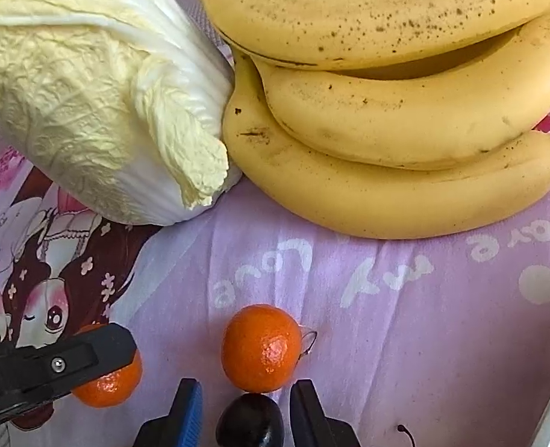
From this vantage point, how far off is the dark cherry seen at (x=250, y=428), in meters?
About 0.130 meters.
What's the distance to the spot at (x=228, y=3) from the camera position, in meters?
0.126 meters, roughly.
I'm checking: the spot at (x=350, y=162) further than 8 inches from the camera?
no
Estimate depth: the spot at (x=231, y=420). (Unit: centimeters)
13.4 centimeters, roughly.
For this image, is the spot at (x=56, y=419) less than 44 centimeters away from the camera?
yes
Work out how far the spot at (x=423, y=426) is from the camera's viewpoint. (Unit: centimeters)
The camera is 12.1 centimeters from the spot at (x=423, y=426).
